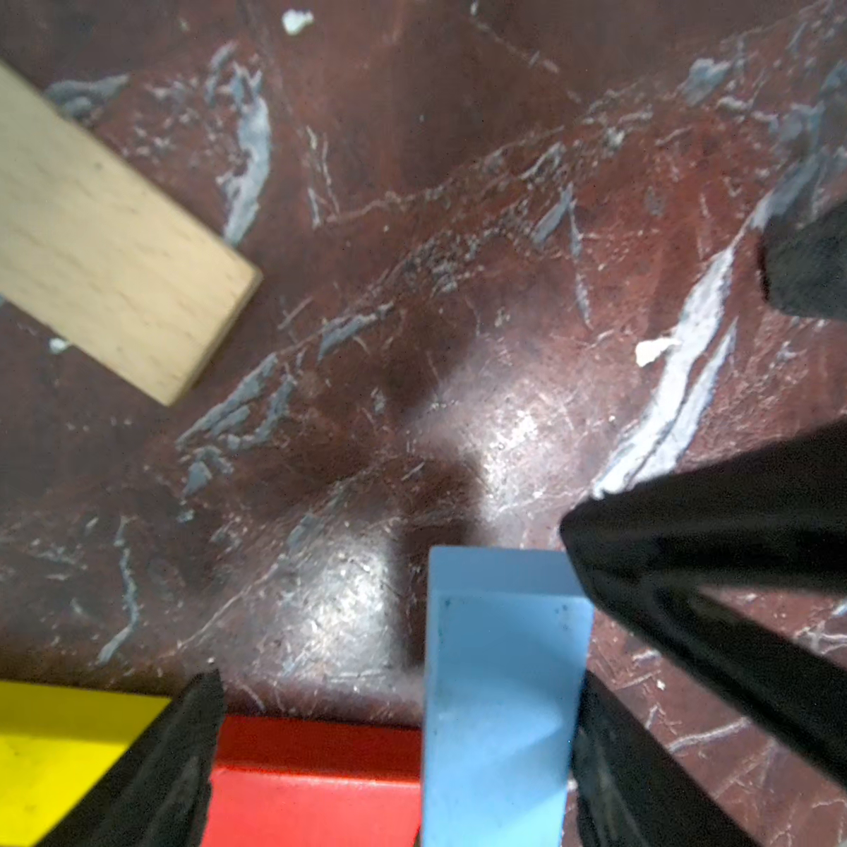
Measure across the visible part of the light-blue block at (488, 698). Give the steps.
Physical size ≈ 2.8 cm
Edge pixels: (425, 696), (578, 701)
Size in pixels = √((578 - 425)² + (701 - 696)²) = 153 px
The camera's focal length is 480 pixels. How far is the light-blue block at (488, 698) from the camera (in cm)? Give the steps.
Depth = focal length × physical size / size in pixels = 480 × 2.8 / 153 = 8.8 cm
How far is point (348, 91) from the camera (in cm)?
9.3
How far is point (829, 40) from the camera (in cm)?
10.4
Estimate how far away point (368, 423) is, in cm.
11.1
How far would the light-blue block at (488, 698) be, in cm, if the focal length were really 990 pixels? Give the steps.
Depth = focal length × physical size / size in pixels = 990 × 2.8 / 153 = 18.1 cm
